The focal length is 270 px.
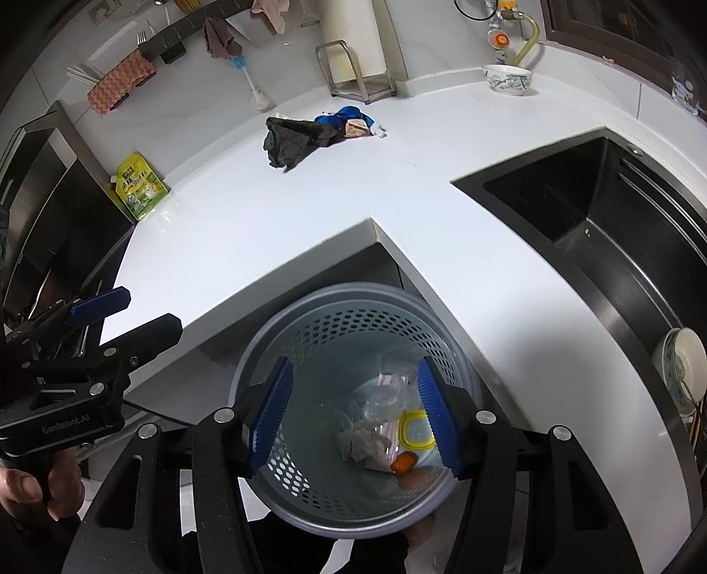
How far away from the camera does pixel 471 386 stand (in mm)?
210

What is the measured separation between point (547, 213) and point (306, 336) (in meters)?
0.404

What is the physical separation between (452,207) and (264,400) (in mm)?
232

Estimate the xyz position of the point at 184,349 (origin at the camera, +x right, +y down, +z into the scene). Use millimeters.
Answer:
(-204, 57, 277)

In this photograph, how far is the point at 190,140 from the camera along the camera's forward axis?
541 mm

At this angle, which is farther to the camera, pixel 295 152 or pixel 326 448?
pixel 326 448

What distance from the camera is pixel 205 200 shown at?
430 millimetres

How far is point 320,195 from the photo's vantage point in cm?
30.7

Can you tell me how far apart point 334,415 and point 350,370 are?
89 millimetres

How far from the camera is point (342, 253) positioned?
11.07 inches

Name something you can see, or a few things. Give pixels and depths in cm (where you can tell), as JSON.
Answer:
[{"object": "yellow-rimmed lid", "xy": [414, 429], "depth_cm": 42.7}, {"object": "orange peel", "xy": [403, 462], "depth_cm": 39.1}, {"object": "grey perforated trash bin", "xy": [274, 345], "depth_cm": 31.9}, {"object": "black sink", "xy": [597, 208]}, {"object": "dark rag", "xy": [294, 139], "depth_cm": 36.4}]

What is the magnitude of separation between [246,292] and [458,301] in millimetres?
202

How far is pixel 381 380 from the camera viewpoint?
1.568 feet

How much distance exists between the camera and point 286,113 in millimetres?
601

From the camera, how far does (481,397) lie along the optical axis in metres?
0.202

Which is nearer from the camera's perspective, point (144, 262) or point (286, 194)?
point (286, 194)

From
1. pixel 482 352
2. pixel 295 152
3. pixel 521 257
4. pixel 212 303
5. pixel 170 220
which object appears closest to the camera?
pixel 482 352

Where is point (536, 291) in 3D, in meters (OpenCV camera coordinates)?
(0.135, -0.007, 0.169)
